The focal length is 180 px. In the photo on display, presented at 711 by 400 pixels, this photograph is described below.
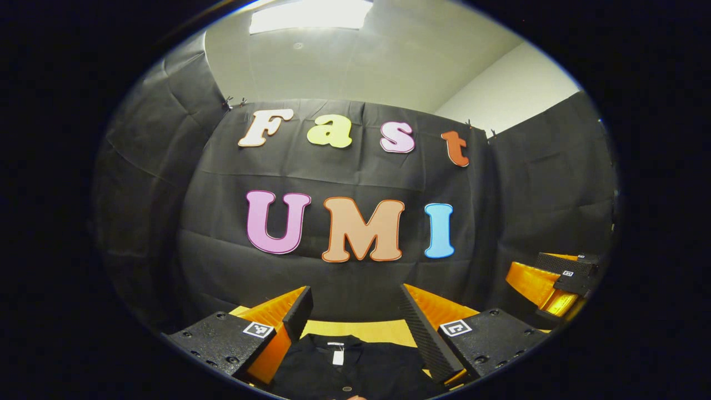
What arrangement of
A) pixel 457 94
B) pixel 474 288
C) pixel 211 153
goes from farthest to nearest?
pixel 457 94, pixel 211 153, pixel 474 288

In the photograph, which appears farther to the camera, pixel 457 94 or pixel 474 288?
pixel 457 94

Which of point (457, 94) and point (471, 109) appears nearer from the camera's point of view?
point (471, 109)

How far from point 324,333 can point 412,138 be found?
108.6 cm

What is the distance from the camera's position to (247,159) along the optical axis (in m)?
0.741

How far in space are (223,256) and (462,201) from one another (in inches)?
45.27

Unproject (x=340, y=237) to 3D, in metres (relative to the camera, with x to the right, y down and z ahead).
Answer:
(-0.059, 0.155, 0.670)

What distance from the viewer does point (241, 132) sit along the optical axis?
0.786m

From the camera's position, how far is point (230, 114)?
0.817 metres

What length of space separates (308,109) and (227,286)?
113.5 centimetres

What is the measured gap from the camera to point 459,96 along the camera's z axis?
1.538m

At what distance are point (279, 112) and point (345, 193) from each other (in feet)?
2.325

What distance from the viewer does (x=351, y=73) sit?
156.1cm

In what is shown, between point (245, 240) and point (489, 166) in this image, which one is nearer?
point (245, 240)

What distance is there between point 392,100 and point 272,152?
196.8 centimetres

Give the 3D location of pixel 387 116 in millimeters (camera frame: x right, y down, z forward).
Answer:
(177, -535, 857)

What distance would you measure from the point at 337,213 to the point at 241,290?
0.604 m

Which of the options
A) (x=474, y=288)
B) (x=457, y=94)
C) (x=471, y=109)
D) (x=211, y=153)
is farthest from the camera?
(x=457, y=94)

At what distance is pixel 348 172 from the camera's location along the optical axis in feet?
2.470

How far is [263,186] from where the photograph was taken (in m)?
0.711

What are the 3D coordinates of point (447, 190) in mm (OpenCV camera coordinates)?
(438, -62, 756)

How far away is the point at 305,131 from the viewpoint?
809 millimetres

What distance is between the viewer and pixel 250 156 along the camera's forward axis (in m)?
0.745
